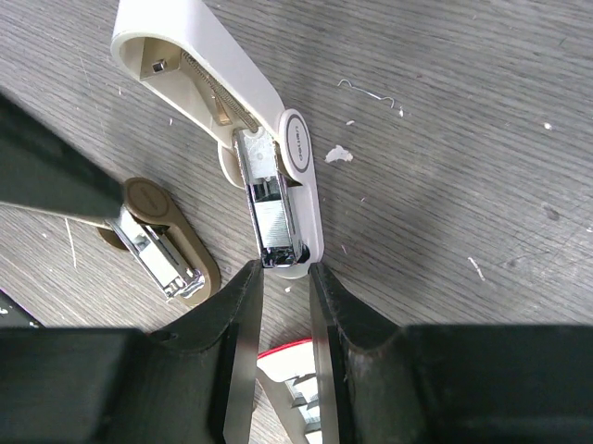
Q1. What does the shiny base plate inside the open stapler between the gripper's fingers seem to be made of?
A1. It seems to be made of shiny metal.

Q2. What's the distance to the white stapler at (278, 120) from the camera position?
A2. 12.2 cm

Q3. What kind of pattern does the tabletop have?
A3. Streaky wood grain

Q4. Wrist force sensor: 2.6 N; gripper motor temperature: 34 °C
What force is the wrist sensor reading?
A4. 2.6 N

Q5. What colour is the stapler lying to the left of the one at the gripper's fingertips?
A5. Brown

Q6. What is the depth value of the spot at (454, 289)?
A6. 13.3 cm

